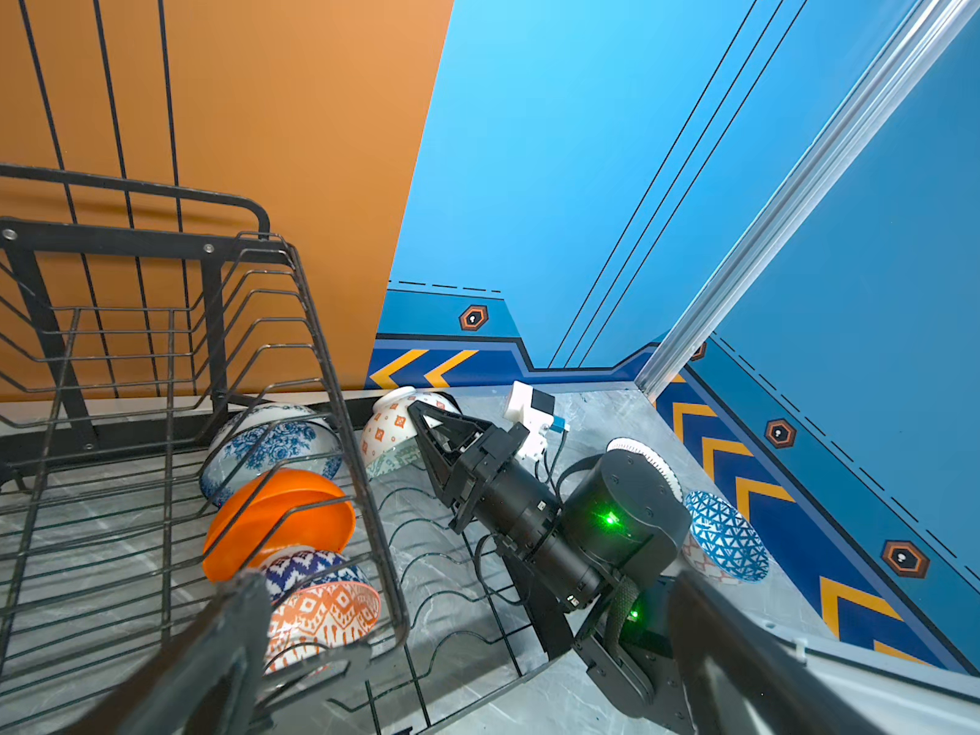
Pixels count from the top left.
The separation between the fingertips and the blue-white floral bowl @ (269,446) measures 30.4 cm.
I need to move sideways to line up with the plain orange bowl @ (275,511), and the move is 14.5 cm left.
The off-center distance of the orange-white geometric bowl @ (325,604) from the gripper centerline is 9.6 cm left.
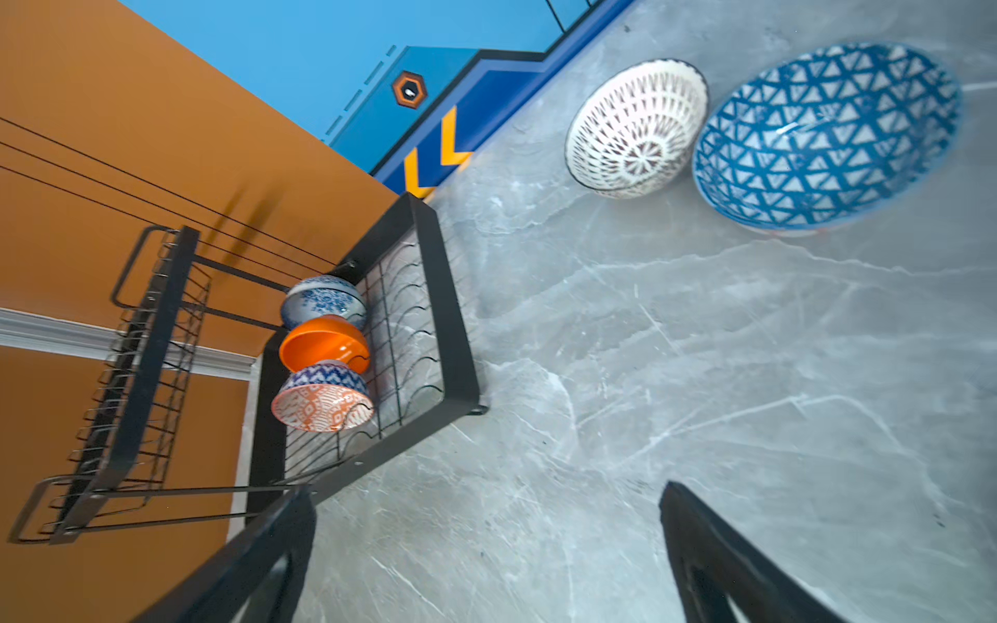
The separation between the fingertips and the white lattice bowl @ (636,126) measures 34.4 cm.
I need to move sideways to line up with the blue triangle bowl @ (826,135), and the move is 23.7 cm right.
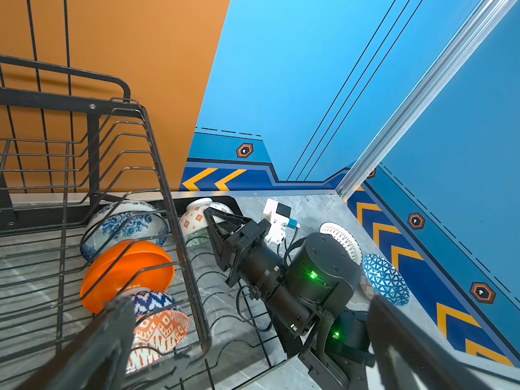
The separation between the fingertips and the orange bowl @ (126,270) measures 26.9 cm.
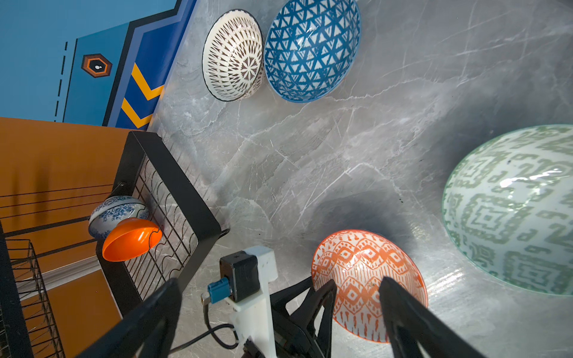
The separation between the fingertips and the blue triangle bowl @ (310,49) measures 27.8 cm.
